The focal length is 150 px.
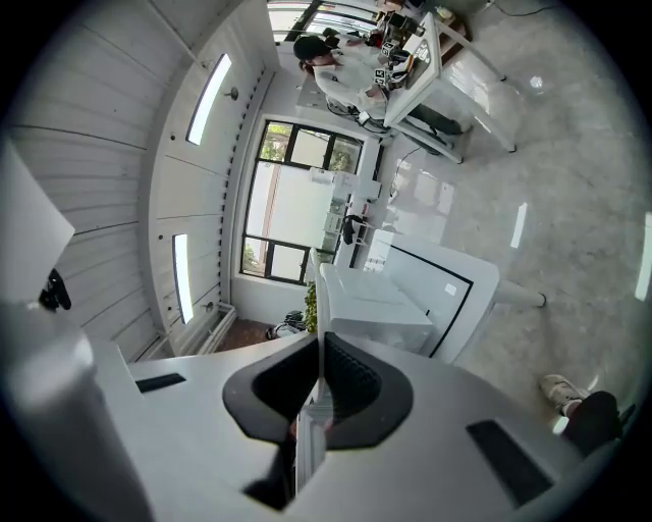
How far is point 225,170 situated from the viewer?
91.41 inches

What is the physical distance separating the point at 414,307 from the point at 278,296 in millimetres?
3365

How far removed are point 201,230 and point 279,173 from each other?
1915mm

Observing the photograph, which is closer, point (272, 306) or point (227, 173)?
point (227, 173)

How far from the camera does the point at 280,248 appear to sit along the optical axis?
3.363 m

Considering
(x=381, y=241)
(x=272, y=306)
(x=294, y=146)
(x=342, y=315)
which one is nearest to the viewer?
(x=342, y=315)

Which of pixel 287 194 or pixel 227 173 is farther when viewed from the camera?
pixel 287 194

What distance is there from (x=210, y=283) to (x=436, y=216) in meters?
3.792

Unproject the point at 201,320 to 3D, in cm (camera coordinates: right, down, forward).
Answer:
(-247.2, 120.1, 244.3)

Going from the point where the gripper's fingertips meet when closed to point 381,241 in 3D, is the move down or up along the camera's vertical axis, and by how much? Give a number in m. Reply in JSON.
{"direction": "up", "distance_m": 0.140}

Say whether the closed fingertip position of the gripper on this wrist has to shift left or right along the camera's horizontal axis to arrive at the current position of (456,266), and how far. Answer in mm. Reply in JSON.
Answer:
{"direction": "right", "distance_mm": 296}

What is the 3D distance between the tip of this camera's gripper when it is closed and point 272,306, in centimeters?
369.9

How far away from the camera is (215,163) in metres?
1.971

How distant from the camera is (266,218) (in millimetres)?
3193

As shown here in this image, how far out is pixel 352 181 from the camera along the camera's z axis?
2.495 m

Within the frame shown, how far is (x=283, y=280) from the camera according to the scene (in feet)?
11.658

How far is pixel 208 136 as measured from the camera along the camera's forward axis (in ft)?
5.090

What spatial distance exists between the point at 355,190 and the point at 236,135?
251.7cm

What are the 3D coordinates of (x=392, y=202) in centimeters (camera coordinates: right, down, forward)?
(97.1, -84.1, 207.2)

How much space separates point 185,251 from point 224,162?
5.992 ft

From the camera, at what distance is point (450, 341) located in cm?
25.1

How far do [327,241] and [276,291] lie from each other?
1.607 m

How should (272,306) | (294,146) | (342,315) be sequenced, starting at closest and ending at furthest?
(342,315)
(294,146)
(272,306)

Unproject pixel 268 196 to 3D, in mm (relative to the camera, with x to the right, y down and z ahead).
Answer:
(-1242, -1371, 3065)

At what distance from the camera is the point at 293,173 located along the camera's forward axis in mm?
2978

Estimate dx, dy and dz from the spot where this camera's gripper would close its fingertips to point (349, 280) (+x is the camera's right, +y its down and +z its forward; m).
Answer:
(0.074, 0.006, 0.324)

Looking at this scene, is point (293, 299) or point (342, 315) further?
point (293, 299)
